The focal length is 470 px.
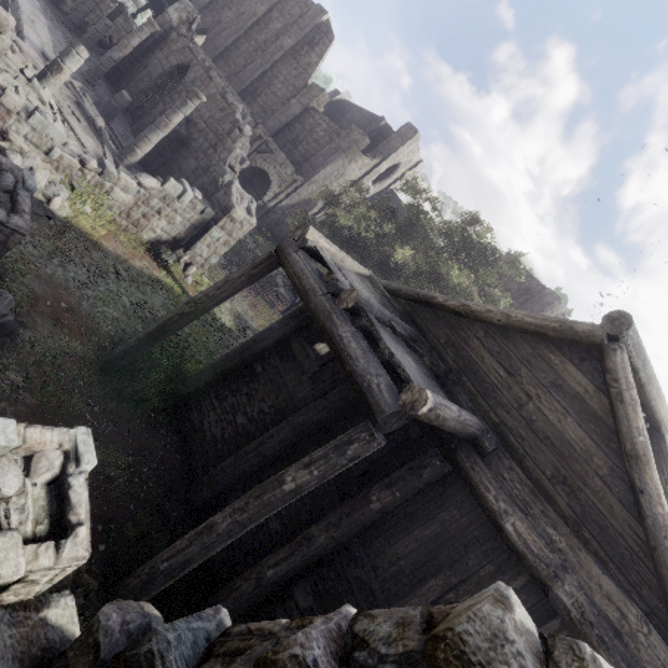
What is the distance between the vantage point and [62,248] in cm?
1158

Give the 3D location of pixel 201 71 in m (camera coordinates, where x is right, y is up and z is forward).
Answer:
(-6.23, 12.34, 20.95)

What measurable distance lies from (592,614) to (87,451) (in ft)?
21.6

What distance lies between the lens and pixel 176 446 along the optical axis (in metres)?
10.6

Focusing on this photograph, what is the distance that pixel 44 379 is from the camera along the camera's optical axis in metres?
8.58

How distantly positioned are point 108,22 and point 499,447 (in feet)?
83.2

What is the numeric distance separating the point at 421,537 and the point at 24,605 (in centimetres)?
567

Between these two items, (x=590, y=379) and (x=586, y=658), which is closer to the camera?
(x=586, y=658)

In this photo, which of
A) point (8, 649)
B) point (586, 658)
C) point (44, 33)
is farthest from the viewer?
point (44, 33)

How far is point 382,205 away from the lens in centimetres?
2394

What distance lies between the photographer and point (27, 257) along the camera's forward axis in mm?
10219

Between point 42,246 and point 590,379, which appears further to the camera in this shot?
point 42,246

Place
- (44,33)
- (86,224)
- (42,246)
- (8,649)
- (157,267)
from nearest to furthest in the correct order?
(8,649), (42,246), (86,224), (157,267), (44,33)

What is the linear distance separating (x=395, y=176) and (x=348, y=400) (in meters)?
34.5

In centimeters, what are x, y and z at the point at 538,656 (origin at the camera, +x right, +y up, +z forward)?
(108, -170, 270)

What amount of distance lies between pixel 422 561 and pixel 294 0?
40355mm

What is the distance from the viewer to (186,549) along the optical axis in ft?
22.8

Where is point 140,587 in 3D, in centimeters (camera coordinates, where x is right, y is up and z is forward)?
(-278, -359, 701)

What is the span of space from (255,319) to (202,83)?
437 inches

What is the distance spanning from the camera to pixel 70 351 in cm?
953

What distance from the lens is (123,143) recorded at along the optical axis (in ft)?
59.5

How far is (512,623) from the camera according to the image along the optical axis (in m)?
2.68

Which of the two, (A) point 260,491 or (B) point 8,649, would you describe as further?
(A) point 260,491
